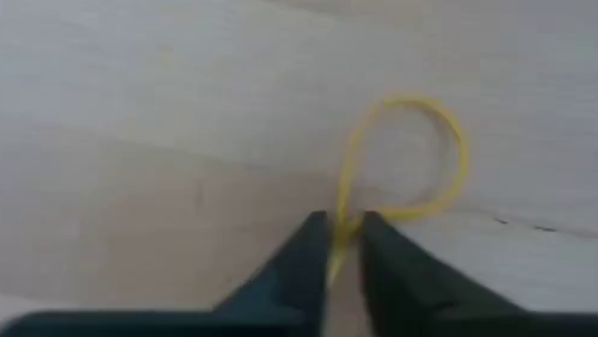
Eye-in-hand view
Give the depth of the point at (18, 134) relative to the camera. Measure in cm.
It's about 9.4 centimetres away.
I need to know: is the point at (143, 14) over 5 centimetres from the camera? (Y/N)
Y
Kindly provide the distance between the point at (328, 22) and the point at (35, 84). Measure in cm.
Approximately 7.3 centimetres.
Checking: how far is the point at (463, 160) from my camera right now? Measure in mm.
101 millimetres.
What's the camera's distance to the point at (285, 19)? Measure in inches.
3.8 inches from the camera.
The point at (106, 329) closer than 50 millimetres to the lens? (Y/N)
Y
